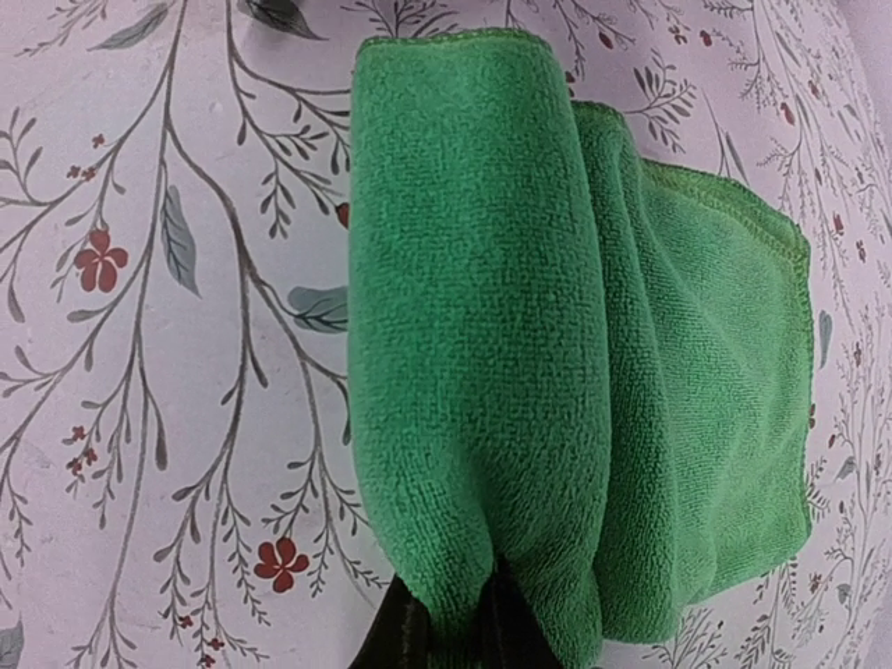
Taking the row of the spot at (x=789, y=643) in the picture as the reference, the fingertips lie above it.
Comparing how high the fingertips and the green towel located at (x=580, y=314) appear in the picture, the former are lower.
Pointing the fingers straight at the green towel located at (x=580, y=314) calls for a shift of 2.2 centimetres right and 5.6 centimetres up.
